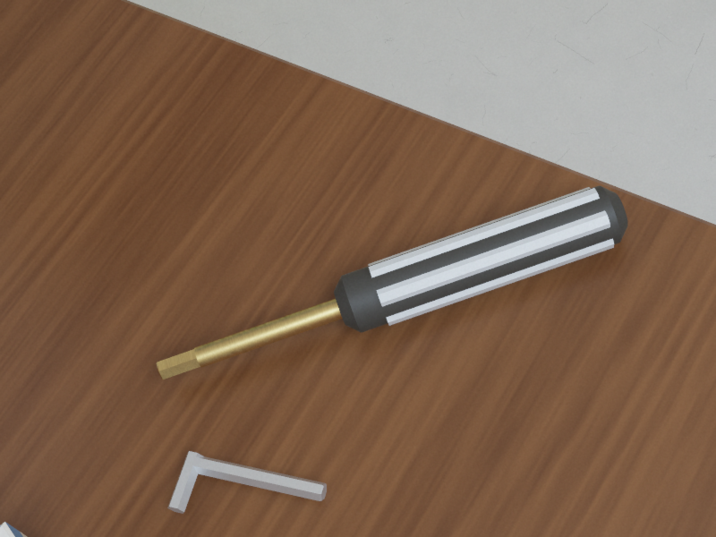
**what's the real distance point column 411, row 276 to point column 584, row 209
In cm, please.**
As the crow flies, point column 411, row 276 to point column 584, row 209 is 4.4 cm.

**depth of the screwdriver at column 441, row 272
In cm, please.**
From the lens, the screwdriver at column 441, row 272 is about 27.8 cm away.

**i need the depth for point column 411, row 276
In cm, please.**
The picture puts point column 411, row 276 at a depth of 27.9 cm.

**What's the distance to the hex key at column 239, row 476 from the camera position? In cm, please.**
From the lens, the hex key at column 239, row 476 is about 27.5 cm away.

